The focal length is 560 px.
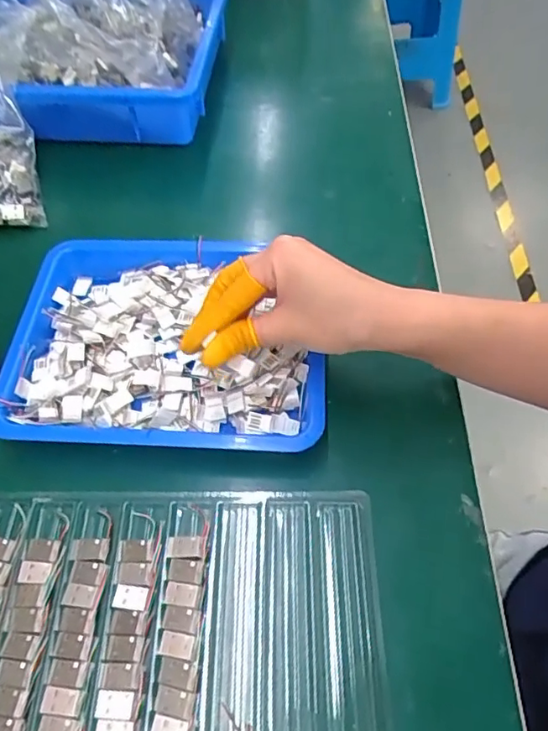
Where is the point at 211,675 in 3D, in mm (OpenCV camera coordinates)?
(-33, 159, 291)

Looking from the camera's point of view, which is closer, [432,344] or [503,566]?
[432,344]

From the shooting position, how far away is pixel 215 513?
0.334 meters

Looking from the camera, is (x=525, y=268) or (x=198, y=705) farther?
(x=525, y=268)

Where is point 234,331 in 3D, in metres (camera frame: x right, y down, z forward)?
(-0.024, -0.021, 0.329)

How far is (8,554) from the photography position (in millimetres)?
323

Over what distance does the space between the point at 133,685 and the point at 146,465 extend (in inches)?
4.90

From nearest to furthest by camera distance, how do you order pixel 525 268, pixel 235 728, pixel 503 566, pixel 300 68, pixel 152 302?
pixel 235 728 → pixel 152 302 → pixel 503 566 → pixel 300 68 → pixel 525 268

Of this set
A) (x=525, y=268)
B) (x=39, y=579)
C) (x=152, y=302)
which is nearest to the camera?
(x=39, y=579)

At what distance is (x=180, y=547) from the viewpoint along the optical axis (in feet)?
1.063

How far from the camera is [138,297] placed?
0.413 m

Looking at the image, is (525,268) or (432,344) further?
(525,268)

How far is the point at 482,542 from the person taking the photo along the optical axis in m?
0.330

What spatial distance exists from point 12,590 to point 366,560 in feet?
0.658

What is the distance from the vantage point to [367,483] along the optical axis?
0.351 meters

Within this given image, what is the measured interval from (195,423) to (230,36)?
0.536 metres

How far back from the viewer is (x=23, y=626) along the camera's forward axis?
0.301m

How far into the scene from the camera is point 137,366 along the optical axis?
0.391 m

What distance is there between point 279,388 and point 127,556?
0.137 m

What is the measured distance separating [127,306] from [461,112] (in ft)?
6.126

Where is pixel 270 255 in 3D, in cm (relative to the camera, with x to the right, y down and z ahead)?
(-0.2, -6.3, 31.5)

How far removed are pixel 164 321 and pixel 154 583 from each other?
0.180 meters

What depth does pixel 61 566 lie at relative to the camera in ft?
1.049
